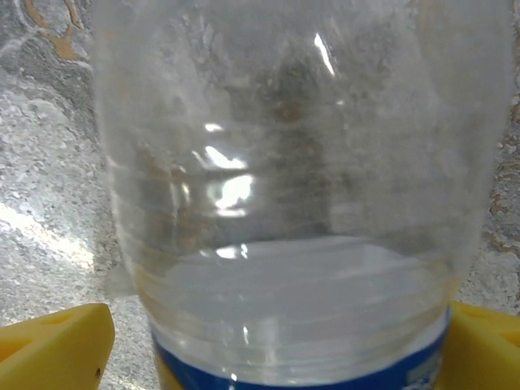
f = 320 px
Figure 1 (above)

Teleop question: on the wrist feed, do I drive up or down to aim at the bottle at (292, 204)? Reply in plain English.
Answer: Up, as the camera sees it.
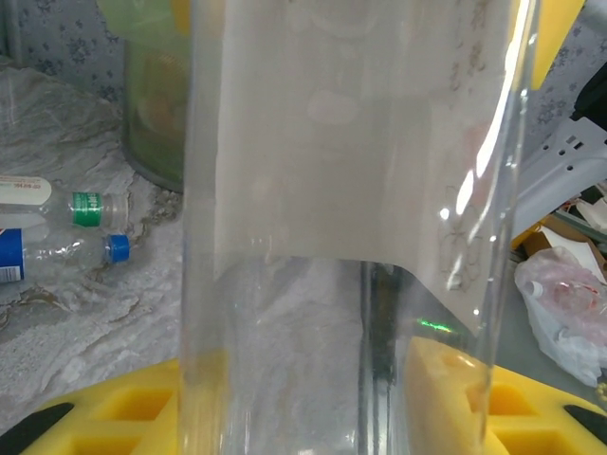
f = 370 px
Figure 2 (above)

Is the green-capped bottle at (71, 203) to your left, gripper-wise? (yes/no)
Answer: Yes.
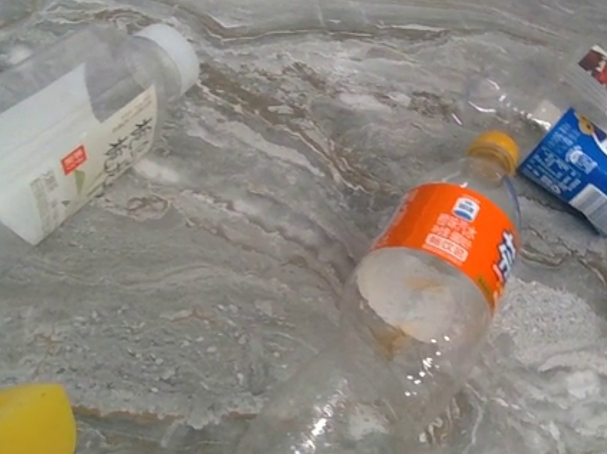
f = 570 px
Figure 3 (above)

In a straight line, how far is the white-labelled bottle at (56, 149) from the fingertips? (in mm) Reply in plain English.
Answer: It's 198 mm.
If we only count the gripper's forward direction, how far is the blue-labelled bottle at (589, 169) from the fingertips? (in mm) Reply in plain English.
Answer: 257 mm.
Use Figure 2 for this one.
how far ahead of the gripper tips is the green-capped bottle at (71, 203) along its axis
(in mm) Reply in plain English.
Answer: Estimated 305 mm.
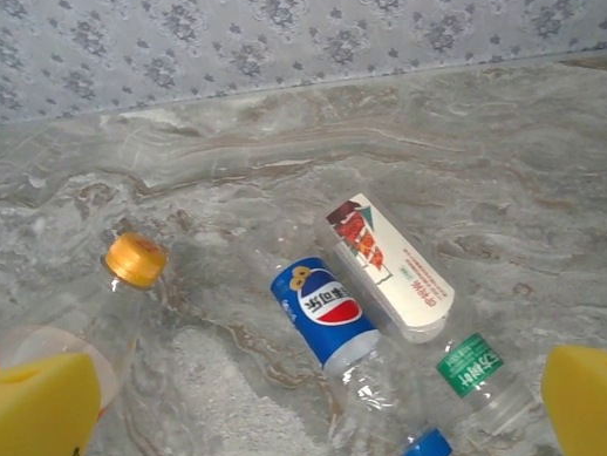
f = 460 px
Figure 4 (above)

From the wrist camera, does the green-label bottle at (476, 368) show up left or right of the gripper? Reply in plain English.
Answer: Looks like right.
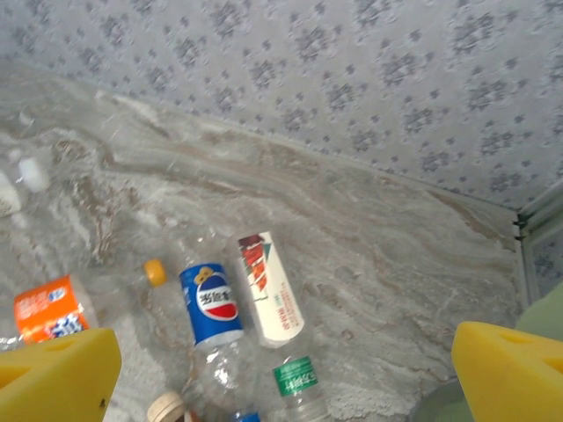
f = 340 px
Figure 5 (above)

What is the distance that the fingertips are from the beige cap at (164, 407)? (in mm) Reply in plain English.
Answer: The beige cap at (164, 407) is 291 mm away.
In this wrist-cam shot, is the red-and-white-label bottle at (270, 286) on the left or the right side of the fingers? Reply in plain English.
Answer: Hmm, left.
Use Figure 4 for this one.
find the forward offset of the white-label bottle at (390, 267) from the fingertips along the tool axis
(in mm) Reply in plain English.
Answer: About 219 mm.
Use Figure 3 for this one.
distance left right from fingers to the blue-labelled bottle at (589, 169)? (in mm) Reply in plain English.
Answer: Something like 149 mm right.
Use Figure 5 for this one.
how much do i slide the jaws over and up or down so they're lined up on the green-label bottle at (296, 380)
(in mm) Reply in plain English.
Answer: Slide 13 mm right and 219 mm down.
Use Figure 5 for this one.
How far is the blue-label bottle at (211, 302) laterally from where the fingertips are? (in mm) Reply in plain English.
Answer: I'd say 72 mm left.
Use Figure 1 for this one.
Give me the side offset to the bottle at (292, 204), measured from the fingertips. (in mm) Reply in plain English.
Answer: Maybe 9 mm right.
